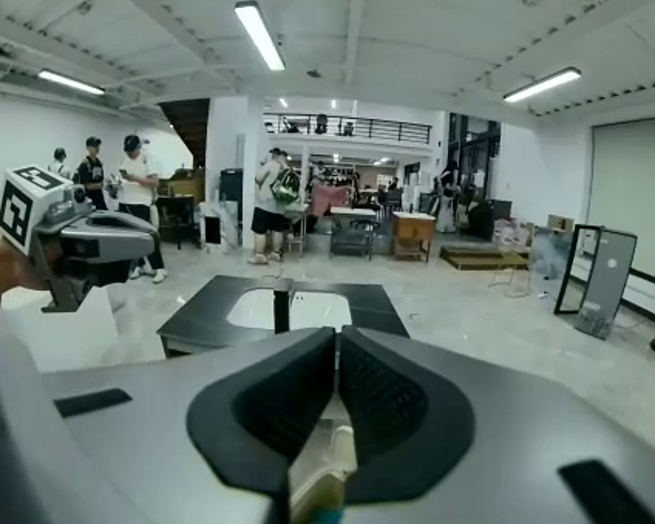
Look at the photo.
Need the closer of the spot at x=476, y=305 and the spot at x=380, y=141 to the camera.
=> The spot at x=476, y=305.
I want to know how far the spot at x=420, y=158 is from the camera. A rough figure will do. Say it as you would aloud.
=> Fifteen feet.
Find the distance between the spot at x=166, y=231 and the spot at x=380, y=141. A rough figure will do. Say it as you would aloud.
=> Fifteen feet.
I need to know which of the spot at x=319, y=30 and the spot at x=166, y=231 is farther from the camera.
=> The spot at x=166, y=231.
